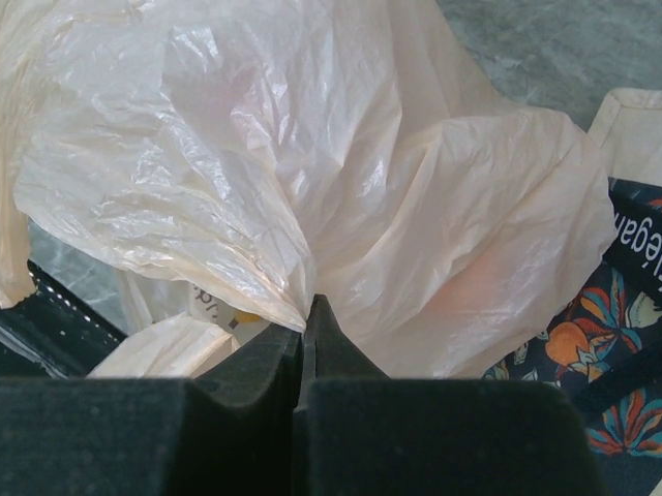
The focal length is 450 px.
Which is closer to the camera if you compare the grey marbled bench located at (603, 41) and the plastic bag located at (293, 134)?
the plastic bag
How much distance lies between the spot at pixel (356, 269) and the grey marbled bench located at (603, 41), point to point? Give it in cm.
27.6 cm
Say the depth of the spot at pixel (488, 32). Give it in cm.
30.7 cm
checking depth order, the spot at pixel (356, 269) or the spot at pixel (268, 376) nearer the camera?
the spot at pixel (268, 376)
distance camera the spot at pixel (106, 203)
Give it in cm.
13.3 cm
